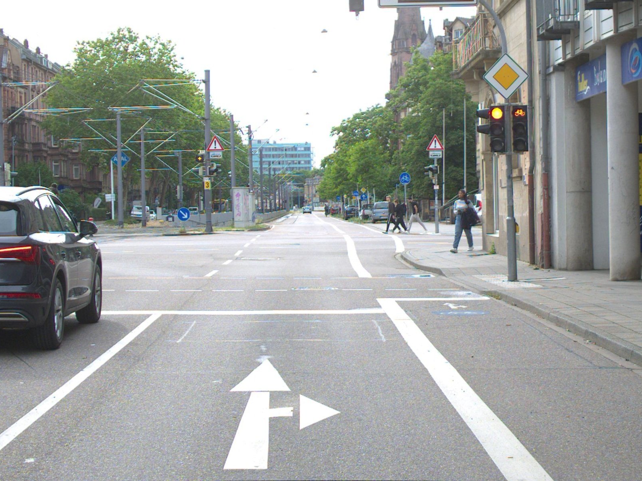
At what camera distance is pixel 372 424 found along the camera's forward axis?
9.36m

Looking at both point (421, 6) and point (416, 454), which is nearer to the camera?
point (416, 454)

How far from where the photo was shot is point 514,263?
28204mm

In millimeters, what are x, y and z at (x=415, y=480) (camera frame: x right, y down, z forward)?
(521, 1313, 7559)

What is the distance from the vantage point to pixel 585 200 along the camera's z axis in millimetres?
25985

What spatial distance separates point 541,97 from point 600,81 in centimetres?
246

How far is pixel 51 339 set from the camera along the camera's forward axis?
13.5 m

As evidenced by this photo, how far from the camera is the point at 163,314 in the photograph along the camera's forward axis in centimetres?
1754

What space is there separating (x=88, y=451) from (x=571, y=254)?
18.9 meters

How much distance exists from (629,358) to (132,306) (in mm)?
8148

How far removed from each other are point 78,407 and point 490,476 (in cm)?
360

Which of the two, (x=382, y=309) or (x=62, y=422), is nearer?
(x=62, y=422)

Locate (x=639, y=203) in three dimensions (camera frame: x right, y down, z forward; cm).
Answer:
(517, -60, 2228)

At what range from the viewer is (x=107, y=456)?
27.4 ft

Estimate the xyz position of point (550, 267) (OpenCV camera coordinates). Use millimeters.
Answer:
(4442, 530, 26650)

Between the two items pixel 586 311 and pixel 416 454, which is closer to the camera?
pixel 416 454

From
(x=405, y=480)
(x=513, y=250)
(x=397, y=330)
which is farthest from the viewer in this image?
(x=513, y=250)

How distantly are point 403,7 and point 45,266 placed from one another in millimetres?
12003

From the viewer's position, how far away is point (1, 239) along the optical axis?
1313cm

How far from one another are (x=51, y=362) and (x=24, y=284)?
2.65 feet

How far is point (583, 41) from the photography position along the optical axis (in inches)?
962

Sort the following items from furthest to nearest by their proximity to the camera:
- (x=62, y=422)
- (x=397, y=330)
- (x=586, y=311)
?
(x=586, y=311)
(x=397, y=330)
(x=62, y=422)

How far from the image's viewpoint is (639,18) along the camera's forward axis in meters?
20.9
